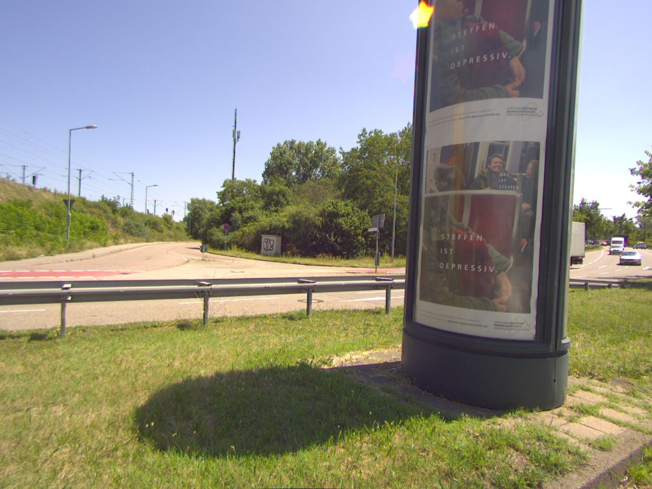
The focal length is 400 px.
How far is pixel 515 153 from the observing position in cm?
347

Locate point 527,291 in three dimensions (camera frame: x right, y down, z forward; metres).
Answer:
(1.67, 0.38, 3.43)

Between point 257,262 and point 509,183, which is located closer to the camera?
point 509,183

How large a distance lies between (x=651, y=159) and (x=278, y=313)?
19.3 m

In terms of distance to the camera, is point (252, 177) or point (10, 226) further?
point (252, 177)

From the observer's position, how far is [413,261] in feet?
13.3

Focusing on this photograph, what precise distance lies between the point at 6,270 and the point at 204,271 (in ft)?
27.6

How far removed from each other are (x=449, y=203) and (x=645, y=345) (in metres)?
4.47

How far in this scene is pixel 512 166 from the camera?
345cm

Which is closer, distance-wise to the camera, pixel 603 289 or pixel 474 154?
pixel 474 154

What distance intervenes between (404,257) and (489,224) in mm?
922

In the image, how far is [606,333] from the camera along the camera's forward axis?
7.03m

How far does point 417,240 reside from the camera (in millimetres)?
3971

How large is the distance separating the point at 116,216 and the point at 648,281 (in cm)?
6095

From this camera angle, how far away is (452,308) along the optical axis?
3.61 meters

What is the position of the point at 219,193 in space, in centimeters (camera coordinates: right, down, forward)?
(-1596, -727, 5909)

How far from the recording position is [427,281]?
12.5 ft

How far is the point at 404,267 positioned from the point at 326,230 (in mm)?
33687

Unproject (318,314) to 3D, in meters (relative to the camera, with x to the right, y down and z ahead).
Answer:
(-0.15, 1.31, 7.82)

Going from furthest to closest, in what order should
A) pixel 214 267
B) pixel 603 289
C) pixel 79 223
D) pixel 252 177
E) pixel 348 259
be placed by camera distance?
pixel 252 177 → pixel 79 223 → pixel 348 259 → pixel 214 267 → pixel 603 289

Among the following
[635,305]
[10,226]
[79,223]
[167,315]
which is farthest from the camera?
[79,223]

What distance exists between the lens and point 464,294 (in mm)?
3550

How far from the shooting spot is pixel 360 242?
38.9m
